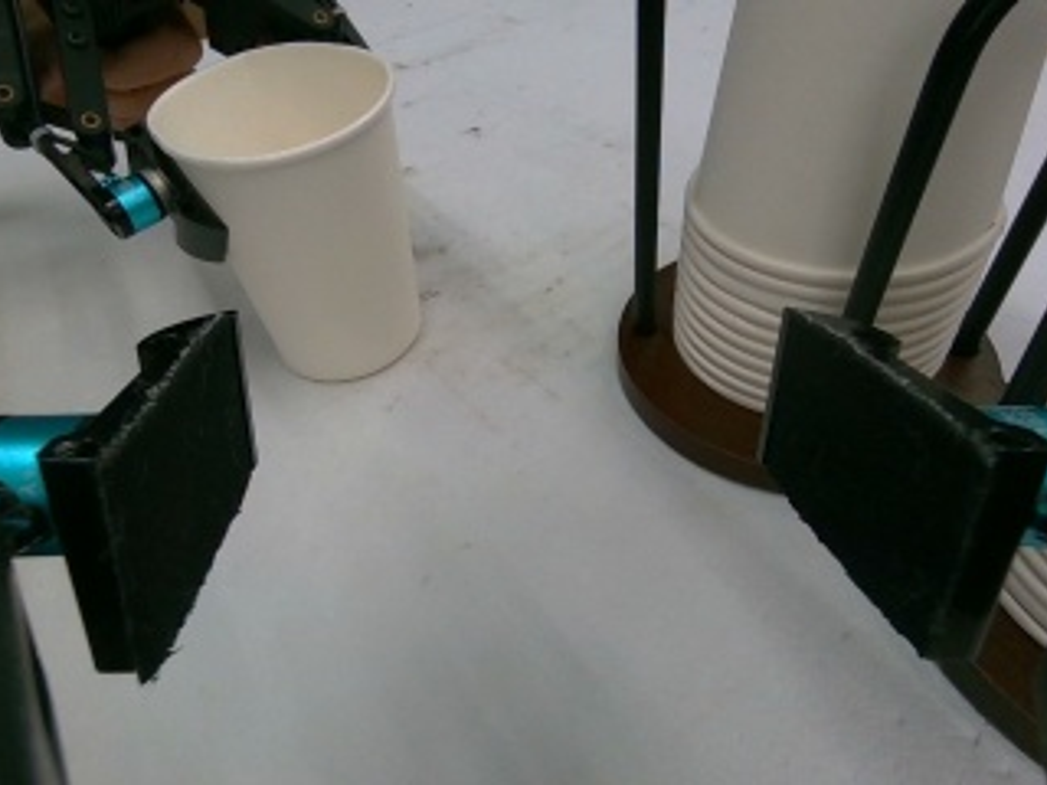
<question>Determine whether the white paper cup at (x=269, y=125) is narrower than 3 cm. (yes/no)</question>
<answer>No</answer>
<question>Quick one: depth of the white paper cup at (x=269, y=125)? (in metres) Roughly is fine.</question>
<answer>0.24 m</answer>
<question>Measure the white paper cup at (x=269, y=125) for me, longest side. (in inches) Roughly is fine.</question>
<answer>4 in</answer>
